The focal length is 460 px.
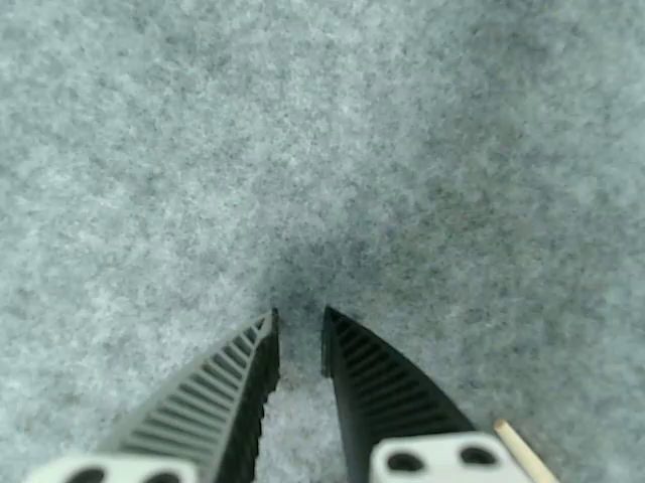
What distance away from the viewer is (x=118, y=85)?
4.10 inches

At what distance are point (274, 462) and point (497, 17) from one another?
12.7 cm

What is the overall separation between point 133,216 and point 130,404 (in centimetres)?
4.9

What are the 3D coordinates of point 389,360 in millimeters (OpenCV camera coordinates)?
(17, 27, 98)

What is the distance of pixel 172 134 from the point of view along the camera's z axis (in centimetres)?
10.7

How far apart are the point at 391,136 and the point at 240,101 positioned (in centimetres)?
3.7

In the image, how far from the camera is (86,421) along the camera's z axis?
0.119m

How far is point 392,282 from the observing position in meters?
0.119

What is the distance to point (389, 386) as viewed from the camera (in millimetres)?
91

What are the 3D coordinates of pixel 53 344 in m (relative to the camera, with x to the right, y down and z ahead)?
(-0.064, 0.027, 0.114)

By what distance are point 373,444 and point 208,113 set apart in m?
0.079

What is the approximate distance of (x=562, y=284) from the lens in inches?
4.88

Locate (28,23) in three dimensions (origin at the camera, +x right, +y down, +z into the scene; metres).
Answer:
(-0.061, -0.046, 0.099)

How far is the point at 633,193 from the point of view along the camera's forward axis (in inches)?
4.79

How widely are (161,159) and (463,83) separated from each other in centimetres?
7.5

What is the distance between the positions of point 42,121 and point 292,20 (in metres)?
0.061

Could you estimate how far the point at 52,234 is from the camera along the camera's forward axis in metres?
0.109

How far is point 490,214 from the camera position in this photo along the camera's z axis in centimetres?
11.9
